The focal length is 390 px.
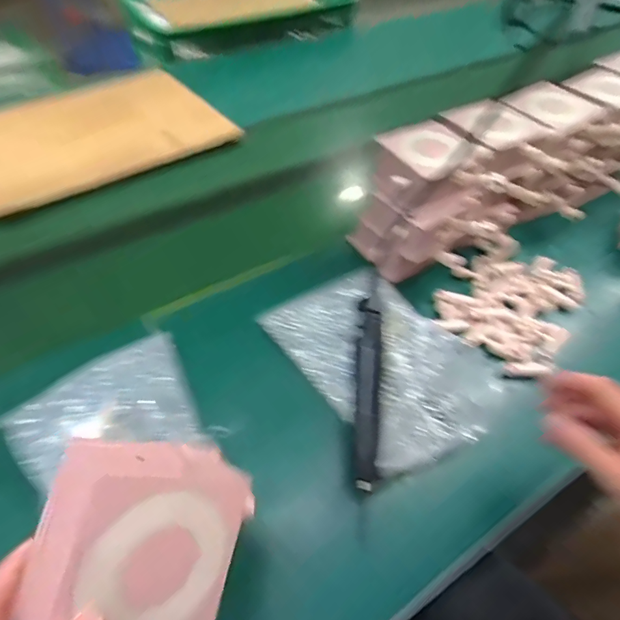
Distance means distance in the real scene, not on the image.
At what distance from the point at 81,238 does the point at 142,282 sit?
15.1 centimetres

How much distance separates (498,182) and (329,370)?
0.284 m

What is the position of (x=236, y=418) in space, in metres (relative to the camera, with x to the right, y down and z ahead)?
(-0.091, 0.134, 0.487)

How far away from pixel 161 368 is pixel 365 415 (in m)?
0.238

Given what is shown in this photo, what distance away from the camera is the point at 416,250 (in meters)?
0.527

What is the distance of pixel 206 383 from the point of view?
492 millimetres

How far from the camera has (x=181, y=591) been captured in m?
0.240

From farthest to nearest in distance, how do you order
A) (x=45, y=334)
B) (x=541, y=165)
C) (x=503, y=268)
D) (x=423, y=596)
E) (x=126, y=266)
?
(x=126, y=266), (x=45, y=334), (x=503, y=268), (x=541, y=165), (x=423, y=596)

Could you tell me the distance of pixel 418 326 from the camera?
20.13 inches

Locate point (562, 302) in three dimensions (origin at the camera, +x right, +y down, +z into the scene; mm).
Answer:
(360, -11, 562)

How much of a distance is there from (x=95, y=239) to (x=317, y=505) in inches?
28.19

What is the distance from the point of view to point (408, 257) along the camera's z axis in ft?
1.770

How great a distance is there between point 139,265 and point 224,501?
754 mm

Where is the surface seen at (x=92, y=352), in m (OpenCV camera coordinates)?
(-0.463, 0.091, 0.838)

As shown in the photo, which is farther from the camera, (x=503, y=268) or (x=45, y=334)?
(x=45, y=334)

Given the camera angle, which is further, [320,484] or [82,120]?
[82,120]

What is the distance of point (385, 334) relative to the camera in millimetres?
481

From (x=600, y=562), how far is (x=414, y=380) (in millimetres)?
538

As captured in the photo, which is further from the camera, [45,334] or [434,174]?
[45,334]

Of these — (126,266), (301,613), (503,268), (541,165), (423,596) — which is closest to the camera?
(423,596)

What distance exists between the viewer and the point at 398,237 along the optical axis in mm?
520

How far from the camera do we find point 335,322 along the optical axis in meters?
0.513

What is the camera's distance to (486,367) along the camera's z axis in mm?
507
